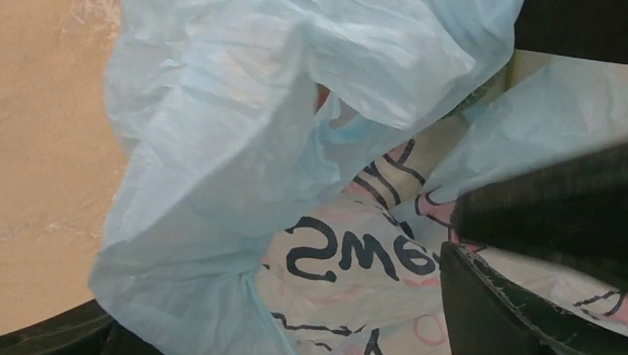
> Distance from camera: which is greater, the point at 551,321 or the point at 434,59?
It's the point at 434,59.
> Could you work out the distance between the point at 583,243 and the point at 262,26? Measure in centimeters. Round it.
They're about 8 cm apart.
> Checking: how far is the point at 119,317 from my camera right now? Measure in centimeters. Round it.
Its depth is about 8 cm.
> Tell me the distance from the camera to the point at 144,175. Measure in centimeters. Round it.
9 cm.
